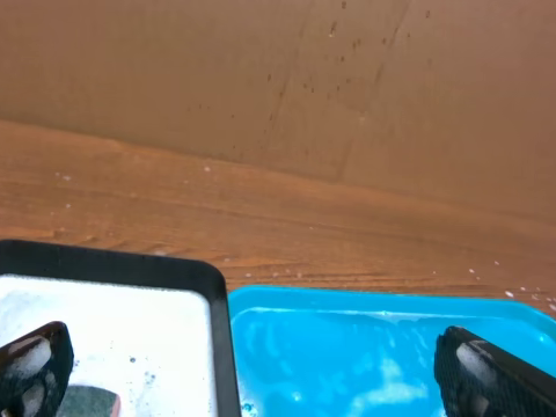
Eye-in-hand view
- Could you figure out which of the spot at column 71, row 359 and the brown cardboard wall seen at column 348, row 70 is farther away?
- the brown cardboard wall seen at column 348, row 70
- What distance separates the spot at column 151, row 109 from the camera (metres)?
- 0.562 m
- How far from the camera would you say the spot at column 199, row 137 is (metres)?
- 0.598 m
- Is the spot at column 66, row 79 less than 0.86 m away from where the picture was taken?
- yes
- From the camera's point of view, which is nearer: the spot at column 4, row 61 or the spot at column 53, row 190?
- the spot at column 53, row 190
- Along the viewing direction, how far away is the spot at column 173, row 249 (metres)?
- 0.385 m
